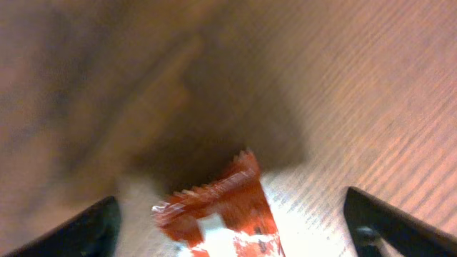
Estimate the left/right move needed to align the gripper with the red snack bar wrapper. Use centimeters.

0.4 left

